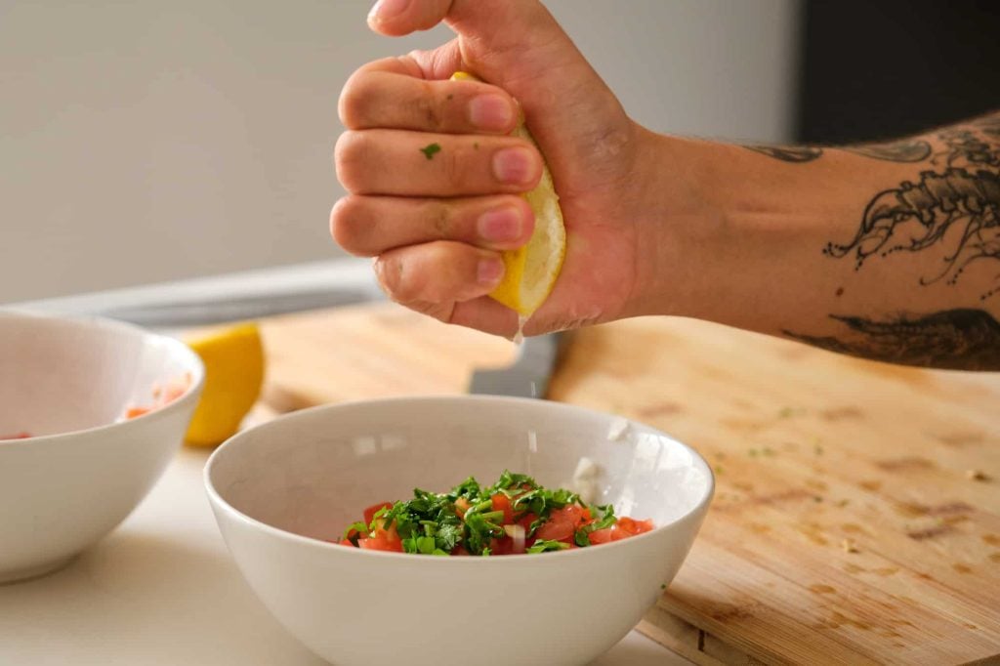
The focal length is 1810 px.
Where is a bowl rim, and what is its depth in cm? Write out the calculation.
Position in the image: (430, 558)
Opposite edges: (202, 478), (714, 482)
Apparent size = √((714 - 202)² + (482 - 478)²) = 512 px
True size ≈ 15.1 cm
Distance = focal length × true size / apparent size = 1810 × 15.1 / 512 = 53.4 cm
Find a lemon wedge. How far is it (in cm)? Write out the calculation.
Position in the image: (539, 248)
Opposite edges: (523, 118), (529, 316)
Apparent size = √((529 - 523)² + (316 - 118)²) = 198 px
True size ≈ 6.5 cm
Distance = focal length × true size / apparent size = 1810 × 6.5 / 198 = 59.4 cm
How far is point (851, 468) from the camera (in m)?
0.713
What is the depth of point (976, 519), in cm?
66.5
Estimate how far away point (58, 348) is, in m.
0.675
